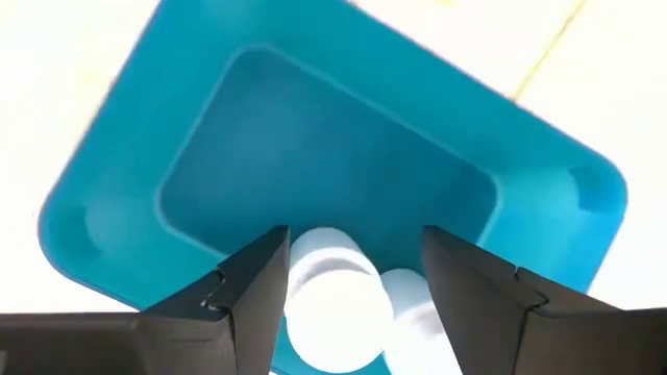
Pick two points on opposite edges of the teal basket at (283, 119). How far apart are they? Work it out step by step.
Real span ~ 17.1 cm
Opposite edges: (73, 157), (569, 137)
Apparent span = sqrt((569 - 73)**2 + (157 - 137)**2) = 496 px
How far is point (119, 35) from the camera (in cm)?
16.8
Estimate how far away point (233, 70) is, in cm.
17.5
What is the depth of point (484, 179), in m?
0.192
